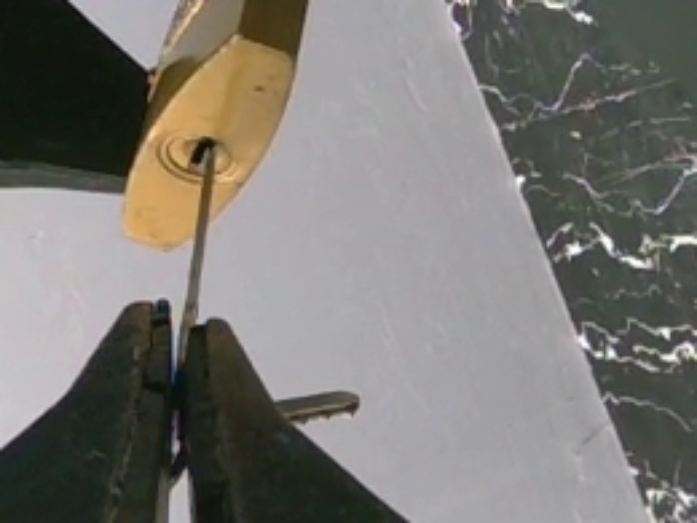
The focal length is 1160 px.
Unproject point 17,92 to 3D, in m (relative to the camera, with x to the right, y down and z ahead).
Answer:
(-0.058, -0.029, 0.195)

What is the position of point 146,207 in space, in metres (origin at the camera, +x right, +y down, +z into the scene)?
(-0.032, -0.009, 0.182)

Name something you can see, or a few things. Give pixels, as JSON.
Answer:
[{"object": "thin silver key", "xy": [194, 285]}]

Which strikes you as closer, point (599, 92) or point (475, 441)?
point (599, 92)

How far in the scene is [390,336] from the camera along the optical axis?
2.358ft

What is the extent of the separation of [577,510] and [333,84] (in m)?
0.303

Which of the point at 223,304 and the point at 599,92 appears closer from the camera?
the point at 599,92

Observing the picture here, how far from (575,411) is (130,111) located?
0.588 meters

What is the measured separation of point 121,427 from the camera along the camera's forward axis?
0.323 feet

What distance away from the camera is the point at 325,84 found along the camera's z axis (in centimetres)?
70.9

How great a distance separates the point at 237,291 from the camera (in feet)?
2.274

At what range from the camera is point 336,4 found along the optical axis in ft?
2.334

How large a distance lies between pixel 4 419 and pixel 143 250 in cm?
12.6

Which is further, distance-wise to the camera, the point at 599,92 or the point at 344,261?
the point at 344,261

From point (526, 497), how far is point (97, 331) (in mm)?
283

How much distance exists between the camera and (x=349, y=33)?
714 mm

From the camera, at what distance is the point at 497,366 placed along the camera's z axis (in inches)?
29.01

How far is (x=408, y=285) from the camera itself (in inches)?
28.43
